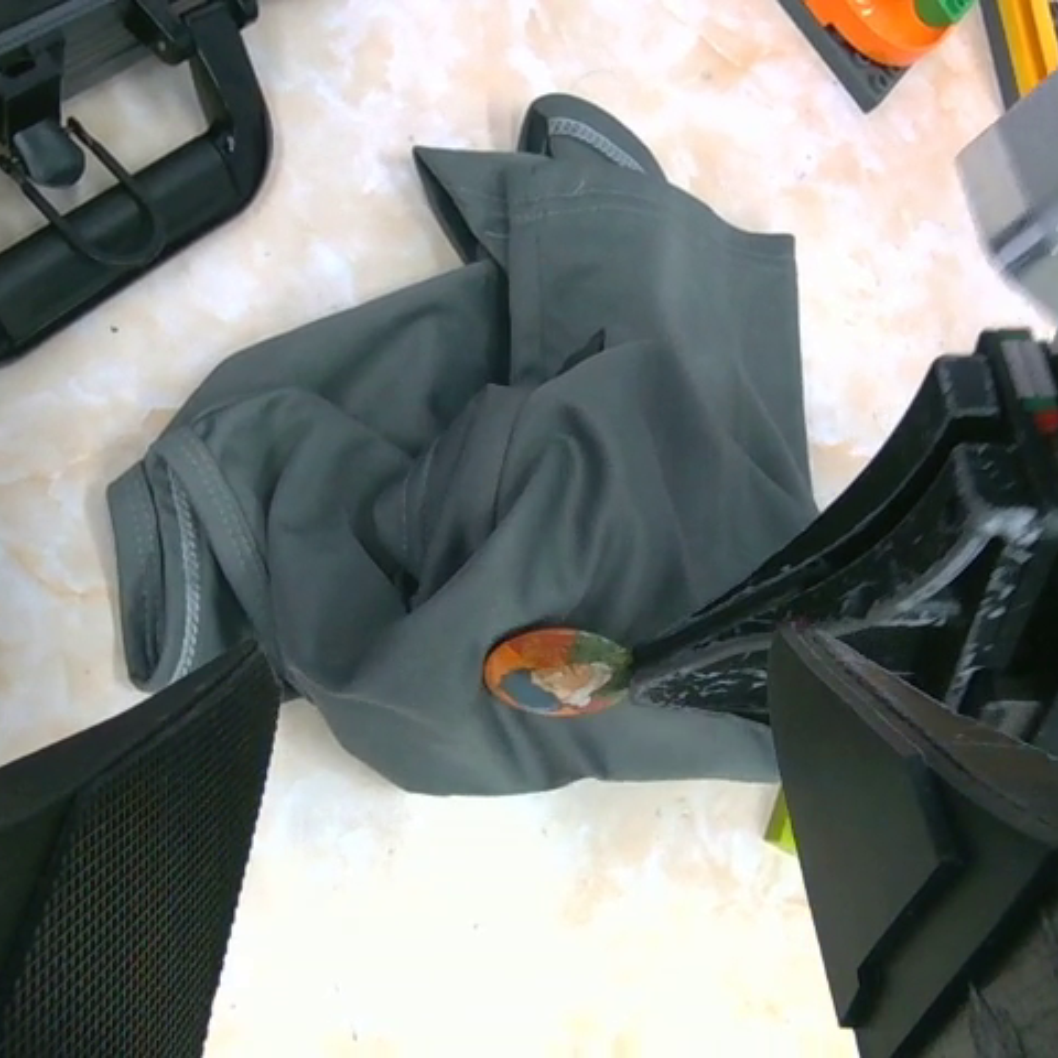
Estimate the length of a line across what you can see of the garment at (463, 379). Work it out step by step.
True size ≈ 22.4 cm
Opposite edges: (457, 792), (467, 152)
Apparent size = sqrt((467 - 457)^2 + (792 - 152)^2) = 640 px
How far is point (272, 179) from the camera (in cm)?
33.8
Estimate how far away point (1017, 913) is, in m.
0.080
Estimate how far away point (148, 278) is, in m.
0.311
